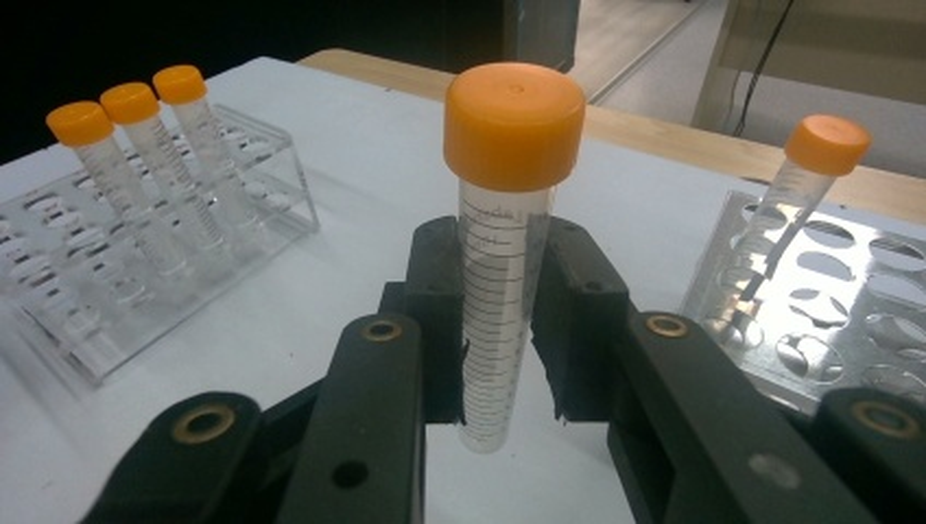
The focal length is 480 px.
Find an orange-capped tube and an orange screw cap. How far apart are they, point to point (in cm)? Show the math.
Orange-capped tube: pixel (516, 103), depth ≈ 6.1 cm
Orange screw cap: pixel (79, 123), depth ≈ 19.6 cm
Offset in the image plane ≈ 17.0 cm
Depth offset = 19.6 − 6.1 = 13.5 cm
Straight-line distance = √(offset in the image plane² + depth offset²) = √(17.0² + 13.5²) = 21.7 cm
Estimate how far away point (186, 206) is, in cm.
24.9
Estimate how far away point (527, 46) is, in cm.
159.9
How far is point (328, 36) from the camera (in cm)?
125.3
